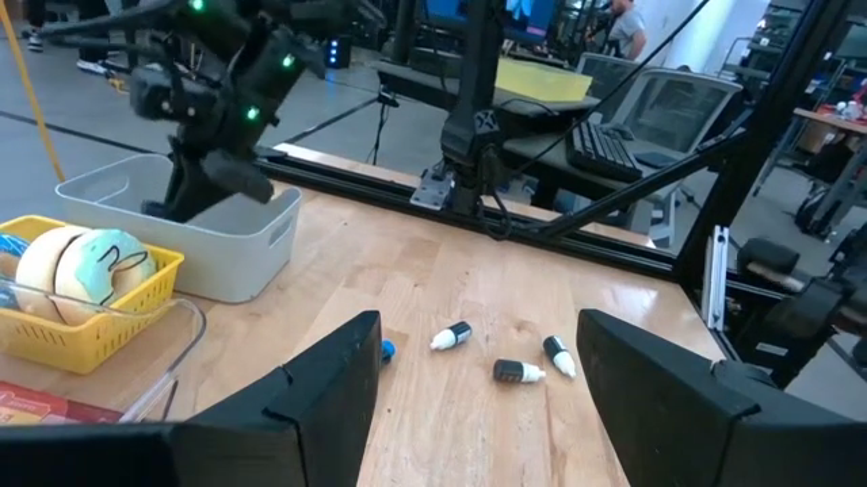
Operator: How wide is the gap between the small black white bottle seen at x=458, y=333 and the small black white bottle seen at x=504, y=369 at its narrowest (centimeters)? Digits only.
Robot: 4.4
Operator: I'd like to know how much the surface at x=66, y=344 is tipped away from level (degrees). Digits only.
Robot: 82
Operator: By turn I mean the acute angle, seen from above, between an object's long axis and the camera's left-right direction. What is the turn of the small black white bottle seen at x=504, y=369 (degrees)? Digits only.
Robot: 5
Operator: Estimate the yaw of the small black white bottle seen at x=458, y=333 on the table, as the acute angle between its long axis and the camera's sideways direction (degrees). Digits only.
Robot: 40
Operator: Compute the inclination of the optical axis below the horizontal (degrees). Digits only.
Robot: 28
